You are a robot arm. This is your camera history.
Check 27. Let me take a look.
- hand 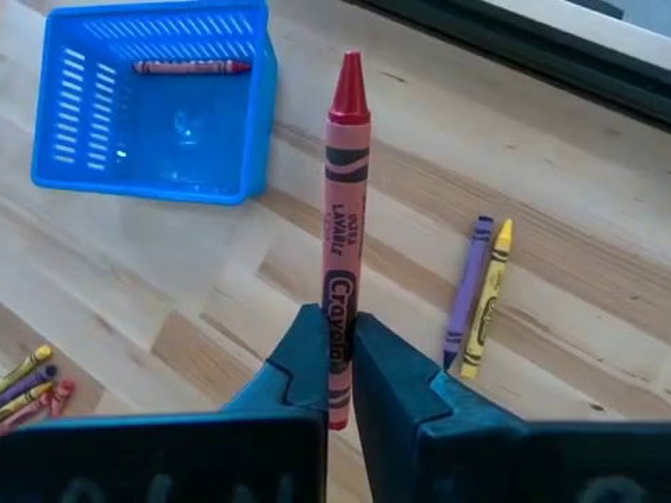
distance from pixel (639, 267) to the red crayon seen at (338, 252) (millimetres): 227
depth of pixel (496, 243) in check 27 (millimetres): 263
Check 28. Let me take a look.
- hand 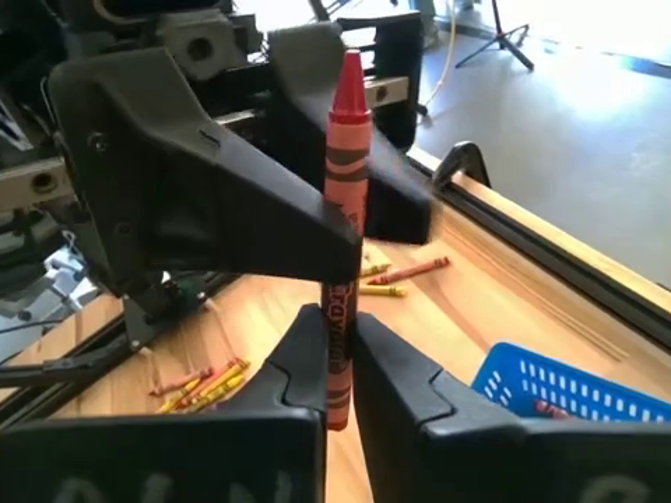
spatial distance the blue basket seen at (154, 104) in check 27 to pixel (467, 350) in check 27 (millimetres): 269
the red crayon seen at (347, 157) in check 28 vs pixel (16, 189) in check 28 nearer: red crayon seen at (347, 157) in check 28
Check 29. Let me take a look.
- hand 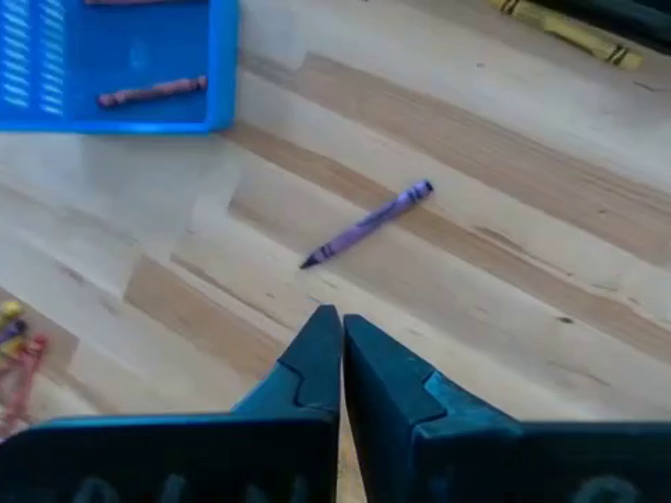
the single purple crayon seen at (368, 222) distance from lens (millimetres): 278
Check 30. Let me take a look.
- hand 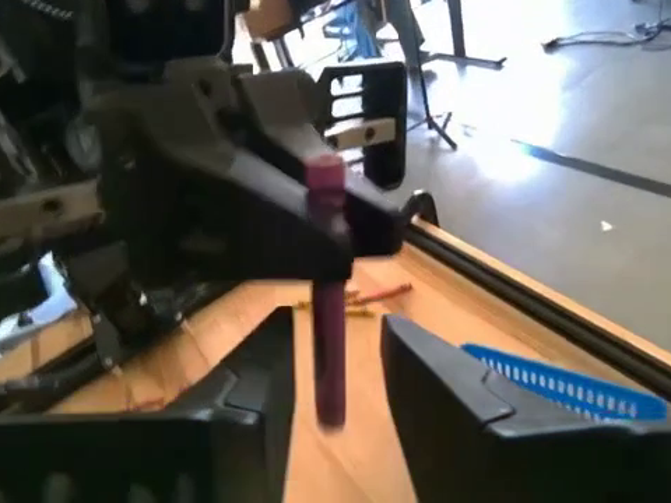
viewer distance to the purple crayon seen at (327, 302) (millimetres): 104
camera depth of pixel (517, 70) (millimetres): 2940
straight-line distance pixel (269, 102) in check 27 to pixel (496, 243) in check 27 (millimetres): 159
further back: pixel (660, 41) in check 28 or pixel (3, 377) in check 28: pixel (660, 41) in check 28
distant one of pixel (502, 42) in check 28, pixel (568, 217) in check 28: pixel (502, 42) in check 28
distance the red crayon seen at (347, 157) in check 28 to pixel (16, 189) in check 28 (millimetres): 90
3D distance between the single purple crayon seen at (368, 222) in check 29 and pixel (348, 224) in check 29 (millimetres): 12
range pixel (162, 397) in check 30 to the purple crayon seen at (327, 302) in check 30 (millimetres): 513
